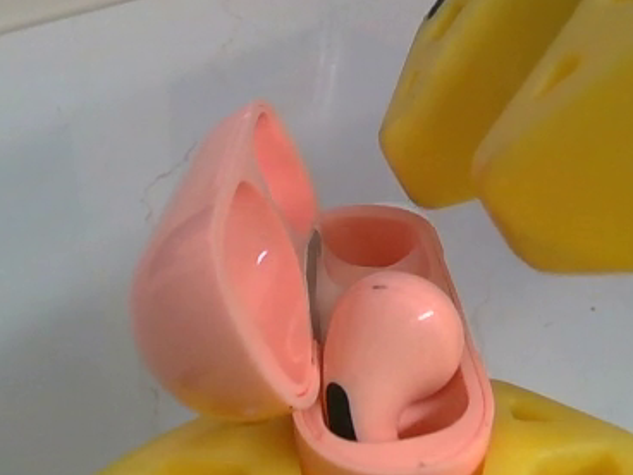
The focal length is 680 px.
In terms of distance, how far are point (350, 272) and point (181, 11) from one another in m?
0.584

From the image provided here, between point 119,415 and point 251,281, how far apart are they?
0.838ft

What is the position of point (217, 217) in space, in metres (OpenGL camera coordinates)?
(-0.009, 0.002, -0.067)

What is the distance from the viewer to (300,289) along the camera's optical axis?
81 mm

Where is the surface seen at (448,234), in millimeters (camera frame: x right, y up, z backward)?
(82, 2, -416)

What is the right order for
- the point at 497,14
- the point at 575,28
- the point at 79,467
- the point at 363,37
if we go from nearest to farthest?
the point at 575,28 < the point at 497,14 < the point at 79,467 < the point at 363,37

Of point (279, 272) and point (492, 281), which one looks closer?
point (279, 272)

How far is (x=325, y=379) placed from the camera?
0.239ft

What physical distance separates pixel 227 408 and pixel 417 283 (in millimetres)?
22

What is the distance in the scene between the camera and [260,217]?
8.2 cm

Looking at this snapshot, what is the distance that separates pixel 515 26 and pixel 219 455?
0.254ft

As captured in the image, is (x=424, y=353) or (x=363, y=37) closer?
(x=424, y=353)

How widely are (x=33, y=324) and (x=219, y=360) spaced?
0.304m

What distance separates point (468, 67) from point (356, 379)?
0.190 feet

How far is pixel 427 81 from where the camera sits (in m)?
0.105

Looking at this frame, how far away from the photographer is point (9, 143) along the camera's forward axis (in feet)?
1.456

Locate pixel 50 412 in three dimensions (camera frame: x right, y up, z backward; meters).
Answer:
(-0.111, -0.073, -0.305)

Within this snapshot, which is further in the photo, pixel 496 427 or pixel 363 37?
pixel 363 37

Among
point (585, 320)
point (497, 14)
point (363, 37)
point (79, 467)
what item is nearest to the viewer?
point (497, 14)

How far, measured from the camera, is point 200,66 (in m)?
0.546

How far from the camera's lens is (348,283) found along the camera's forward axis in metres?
0.091

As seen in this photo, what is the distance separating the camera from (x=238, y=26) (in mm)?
610

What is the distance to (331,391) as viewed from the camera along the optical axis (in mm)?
72
